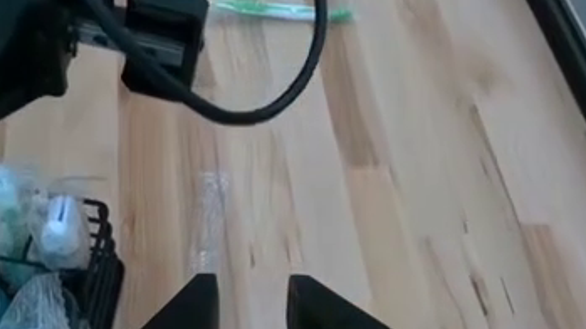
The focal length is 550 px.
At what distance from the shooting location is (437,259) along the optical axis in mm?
421

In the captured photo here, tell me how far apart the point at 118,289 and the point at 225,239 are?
85 millimetres

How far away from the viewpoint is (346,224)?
420 millimetres

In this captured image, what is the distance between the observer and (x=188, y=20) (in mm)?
214

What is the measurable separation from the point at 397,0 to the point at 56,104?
13.31 inches

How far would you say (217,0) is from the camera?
512mm

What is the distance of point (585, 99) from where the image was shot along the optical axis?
529 millimetres

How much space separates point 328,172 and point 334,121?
0.050m

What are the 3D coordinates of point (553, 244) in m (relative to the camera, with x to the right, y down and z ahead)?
(0.196, 0.062, 0.450)

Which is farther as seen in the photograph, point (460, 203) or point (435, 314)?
point (460, 203)

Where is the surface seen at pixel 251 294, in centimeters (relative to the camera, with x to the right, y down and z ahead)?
(-3.0, 9.1, 37.4)

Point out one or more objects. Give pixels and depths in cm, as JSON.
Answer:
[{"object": "station", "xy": [26, 321], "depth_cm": 14.9}]

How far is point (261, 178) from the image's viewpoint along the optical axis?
425 millimetres

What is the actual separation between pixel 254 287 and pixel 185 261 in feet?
0.171

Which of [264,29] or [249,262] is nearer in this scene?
[249,262]

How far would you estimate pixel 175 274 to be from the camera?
1.212 feet

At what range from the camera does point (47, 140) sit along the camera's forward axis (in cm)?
40.1

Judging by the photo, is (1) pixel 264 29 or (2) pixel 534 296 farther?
(1) pixel 264 29
